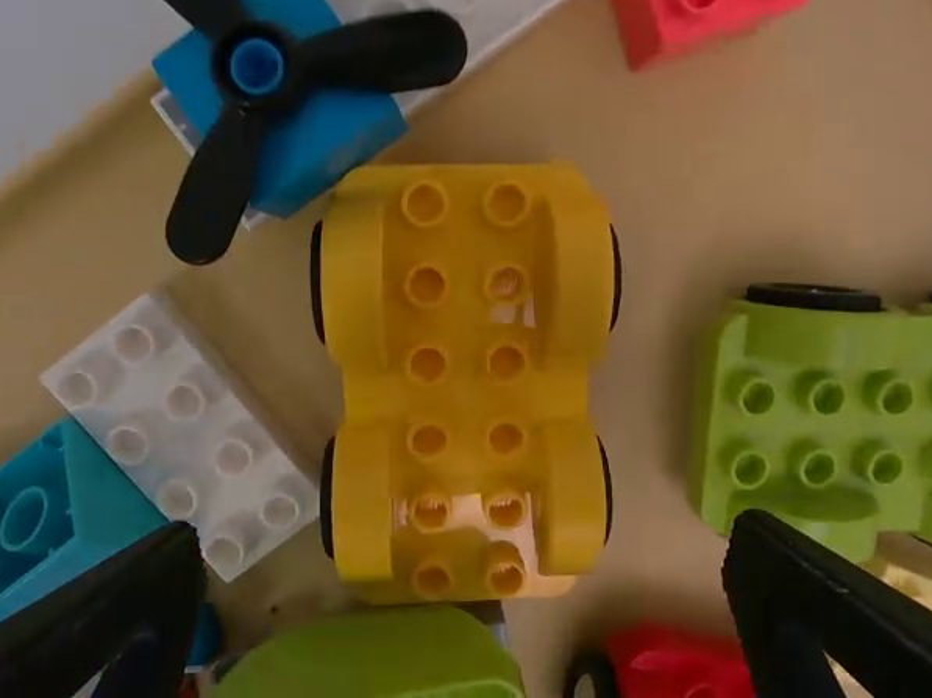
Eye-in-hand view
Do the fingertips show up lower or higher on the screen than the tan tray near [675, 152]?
lower
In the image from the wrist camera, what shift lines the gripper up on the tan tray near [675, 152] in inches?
right 2.0, then up 1.8
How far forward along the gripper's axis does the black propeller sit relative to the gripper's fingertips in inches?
1.7
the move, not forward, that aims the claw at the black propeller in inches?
left 1.4, then up 2.6
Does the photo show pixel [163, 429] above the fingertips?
yes
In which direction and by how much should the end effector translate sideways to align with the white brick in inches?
left 2.5
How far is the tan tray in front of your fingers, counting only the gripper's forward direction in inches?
3.3
